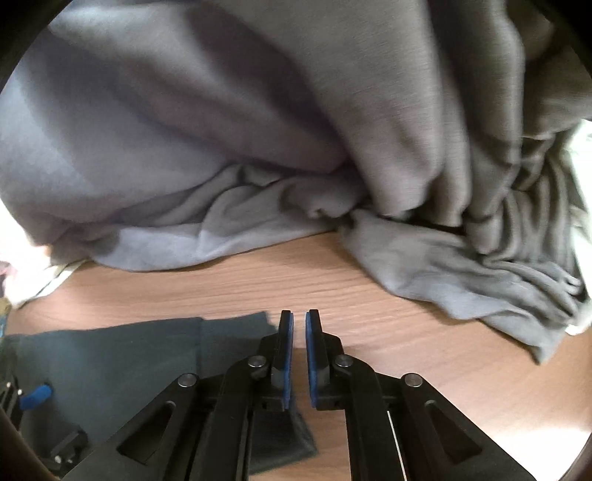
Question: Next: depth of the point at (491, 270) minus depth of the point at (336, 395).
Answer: 5.8 cm

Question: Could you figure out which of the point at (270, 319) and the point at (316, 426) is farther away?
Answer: the point at (270, 319)

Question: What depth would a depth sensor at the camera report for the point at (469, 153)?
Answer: 9.4 cm

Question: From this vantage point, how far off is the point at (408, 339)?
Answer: 13.8 cm

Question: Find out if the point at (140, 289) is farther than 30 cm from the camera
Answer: no

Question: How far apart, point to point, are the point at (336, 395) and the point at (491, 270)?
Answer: 14.9 cm

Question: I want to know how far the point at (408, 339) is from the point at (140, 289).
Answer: 25.5 cm

